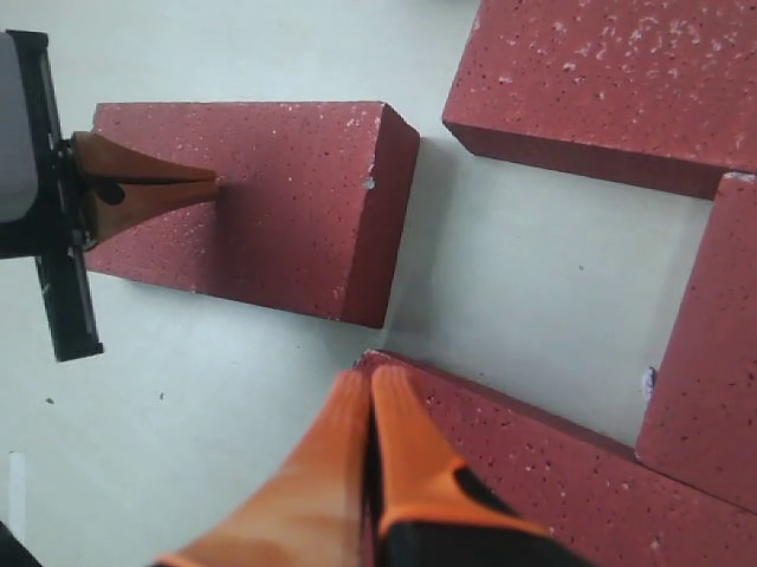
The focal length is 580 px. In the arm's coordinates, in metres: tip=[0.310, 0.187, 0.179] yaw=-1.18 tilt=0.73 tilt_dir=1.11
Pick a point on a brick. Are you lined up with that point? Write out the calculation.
Brick: pixel (301, 233)
Where the gripper would land if lowered straight down: (569, 386)
Offset right in the picture ≈ -0.120 m
Offset up in the picture ≈ 0.076 m
Picture right, in the arm's axes = (cos(yaw), sin(yaw)) = (cos(-1.18), sin(-1.18)) = (0.381, -0.925)
Picture up, in the arm's axes = (-sin(yaw), cos(yaw)) = (0.925, 0.381)
Move = offset right · picture right + offset up · picture up = -0.120 · (0.381, -0.925) + 0.076 · (0.925, 0.381) = (0.025, 0.140) m
Goal = tip + move = (0.310, 0.187) + (0.025, 0.140) = (0.335, 0.327) m
Length of the move = √(0.025² + 0.140²) = 0.142 m
Lined up (within 0.02 m)? 0.142 ≥ 0.02, so no
